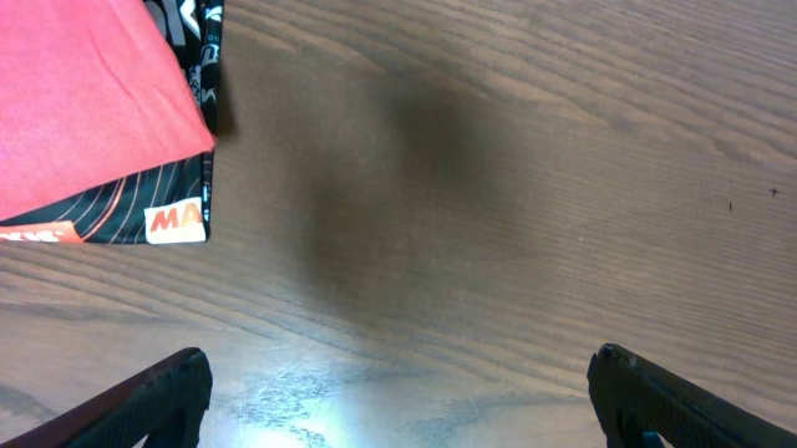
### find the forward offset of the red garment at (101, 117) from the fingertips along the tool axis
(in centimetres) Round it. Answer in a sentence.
The remaining forward travel before the fingers are even with the red garment at (101, 117) is 12 cm.

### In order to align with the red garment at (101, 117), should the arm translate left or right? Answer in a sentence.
In this image, the red garment at (101, 117) sits on the gripper's left.

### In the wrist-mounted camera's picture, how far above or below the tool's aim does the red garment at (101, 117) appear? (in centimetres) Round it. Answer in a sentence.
To line the gripper up with the red garment at (101, 117) in its own frame, it must move 4 cm up.

